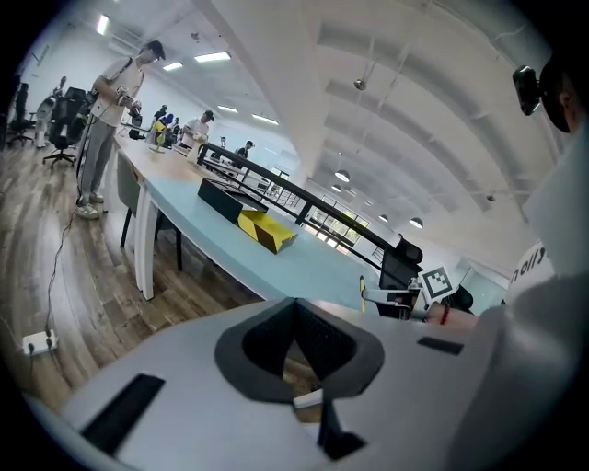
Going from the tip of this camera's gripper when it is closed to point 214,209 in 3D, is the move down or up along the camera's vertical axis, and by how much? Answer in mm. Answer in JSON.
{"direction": "up", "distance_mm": 149}

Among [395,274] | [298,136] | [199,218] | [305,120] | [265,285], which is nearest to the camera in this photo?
[265,285]

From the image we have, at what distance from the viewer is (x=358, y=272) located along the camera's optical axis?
2.619ft

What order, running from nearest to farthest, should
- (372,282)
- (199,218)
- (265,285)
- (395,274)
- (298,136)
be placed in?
1. (265,285)
2. (199,218)
3. (372,282)
4. (395,274)
5. (298,136)

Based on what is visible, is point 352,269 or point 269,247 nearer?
point 269,247

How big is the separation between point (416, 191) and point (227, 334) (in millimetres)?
5950

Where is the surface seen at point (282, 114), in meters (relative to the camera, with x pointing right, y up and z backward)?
(-0.233, 2.384, -2.279)

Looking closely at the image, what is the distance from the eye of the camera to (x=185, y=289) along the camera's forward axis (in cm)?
85.0

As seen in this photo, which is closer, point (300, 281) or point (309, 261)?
point (300, 281)

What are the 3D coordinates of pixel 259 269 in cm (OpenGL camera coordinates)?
(-8.6, -9.0, -34.3)

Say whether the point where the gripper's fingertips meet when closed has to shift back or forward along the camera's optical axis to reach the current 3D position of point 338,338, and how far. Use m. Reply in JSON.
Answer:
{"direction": "back", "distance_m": 0.047}

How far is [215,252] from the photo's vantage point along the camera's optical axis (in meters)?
0.336

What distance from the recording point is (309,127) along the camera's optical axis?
3.419 m

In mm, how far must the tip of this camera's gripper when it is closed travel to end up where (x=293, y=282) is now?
266

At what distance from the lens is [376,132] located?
117.06 inches

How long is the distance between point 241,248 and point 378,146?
15.771 feet

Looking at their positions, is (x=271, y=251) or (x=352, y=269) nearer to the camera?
(x=271, y=251)

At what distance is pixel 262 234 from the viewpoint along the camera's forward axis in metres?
0.454

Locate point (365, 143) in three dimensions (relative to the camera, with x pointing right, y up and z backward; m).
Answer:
(2.204, 2.780, -3.548)

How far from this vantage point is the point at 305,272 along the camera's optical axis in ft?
1.482

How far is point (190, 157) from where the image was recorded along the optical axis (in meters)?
1.064

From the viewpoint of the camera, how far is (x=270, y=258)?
0.418 meters

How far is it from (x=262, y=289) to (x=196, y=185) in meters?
0.653

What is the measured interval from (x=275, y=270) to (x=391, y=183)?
576.0 cm

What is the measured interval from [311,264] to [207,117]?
308.5 cm

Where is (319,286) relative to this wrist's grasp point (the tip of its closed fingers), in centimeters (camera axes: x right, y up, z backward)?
(7.4, -11.4, -30.9)

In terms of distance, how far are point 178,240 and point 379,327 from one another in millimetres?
1117
